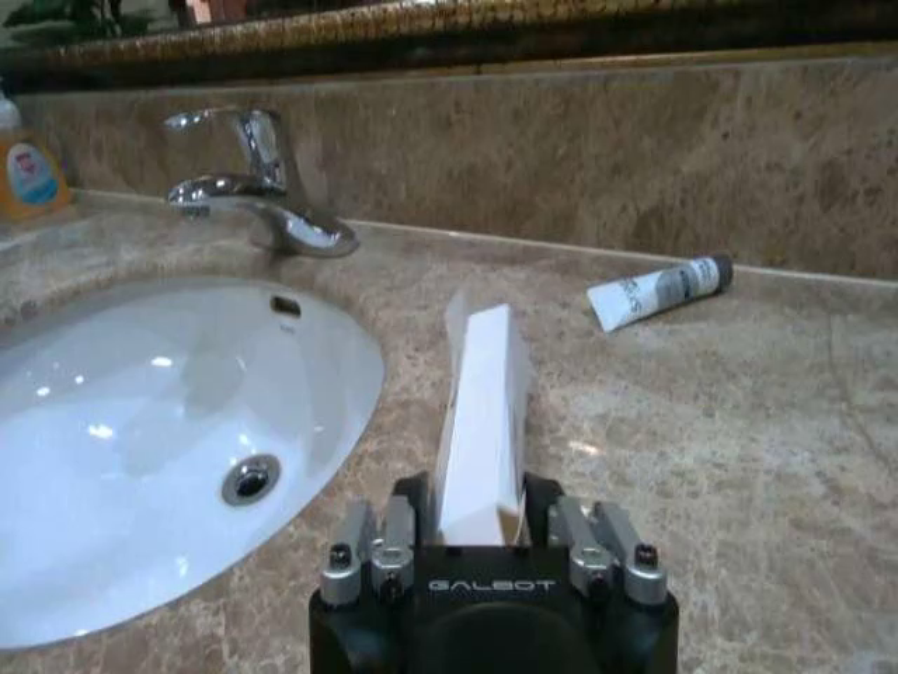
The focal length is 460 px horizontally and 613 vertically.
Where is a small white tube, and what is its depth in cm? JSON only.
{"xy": [657, 294], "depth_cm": 34.9}
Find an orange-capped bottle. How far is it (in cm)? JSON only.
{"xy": [25, 173], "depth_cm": 72.2}
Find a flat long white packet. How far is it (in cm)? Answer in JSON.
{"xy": [479, 400], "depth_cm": 23.5}
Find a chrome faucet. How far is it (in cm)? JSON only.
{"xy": [264, 195], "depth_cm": 46.8}
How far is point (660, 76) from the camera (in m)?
0.372
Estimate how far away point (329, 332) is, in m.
0.404
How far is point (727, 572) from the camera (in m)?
0.197
